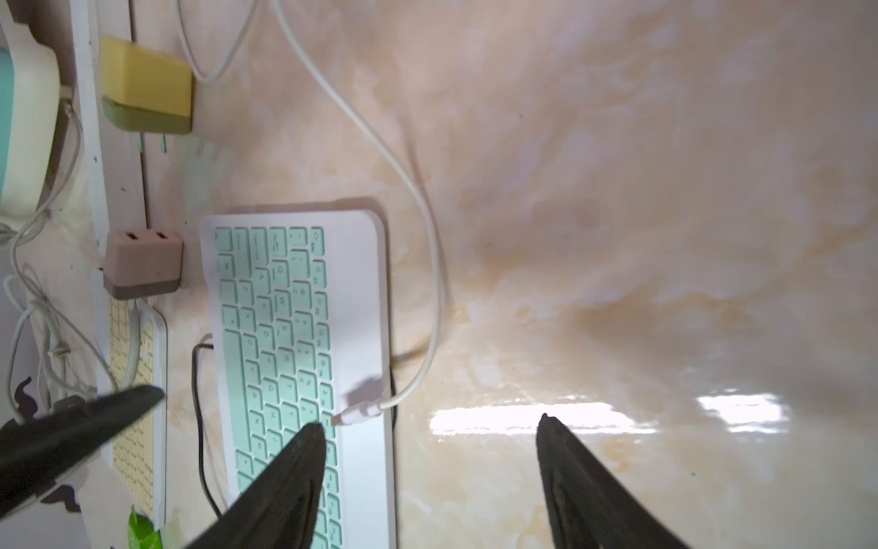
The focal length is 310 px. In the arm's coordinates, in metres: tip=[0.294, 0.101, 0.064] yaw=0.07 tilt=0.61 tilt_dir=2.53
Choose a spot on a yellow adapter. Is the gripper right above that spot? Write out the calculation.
Yellow adapter: at (144, 90)
Where the gripper would land: (486, 371)
Offset right in the picture: about -0.221 m
Offset up in the picture: about 0.144 m
Picture right, in the arm's axes = (cos(yaw), sin(yaw)) = (cos(0.07), sin(0.07)) = (0.998, 0.070)
Picture up, in the arm's axes = (-sin(yaw), cos(yaw)) = (-0.070, 0.998)
Move = offset right * picture right + offset up * picture up = -0.221 * (0.998, 0.070) + 0.144 * (-0.070, 0.998) = (-0.231, 0.128) m
Target = tip + move = (0.294, 0.101) + (-0.231, 0.128) = (0.063, 0.229) m
Distance to move = sqrt((-0.231)^2 + 0.128^2) = 0.264 m
Lined up (within 0.02 m)? 0.264 >= 0.02, so no
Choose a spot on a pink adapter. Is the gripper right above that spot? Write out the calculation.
Pink adapter: at (142, 263)
Where the gripper would land: (486, 371)
Offset right in the picture: about -0.261 m
Offset up in the picture: about 0.035 m
Picture right, in the arm's axes = (cos(yaw), sin(yaw)) = (cos(0.07), sin(0.07)) = (0.998, 0.070)
Picture up, in the arm's axes = (-sin(yaw), cos(yaw)) = (-0.070, 0.998)
Move = offset right * picture right + offset up * picture up = -0.261 * (0.998, 0.070) + 0.035 * (-0.070, 0.998) = (-0.263, 0.017) m
Target = tip + move = (0.294, 0.101) + (-0.263, 0.017) = (0.031, 0.118) m
Distance to move = sqrt((-0.263)^2 + 0.017^2) = 0.264 m
Lined up (within 0.02 m)? 0.264 >= 0.02, so no
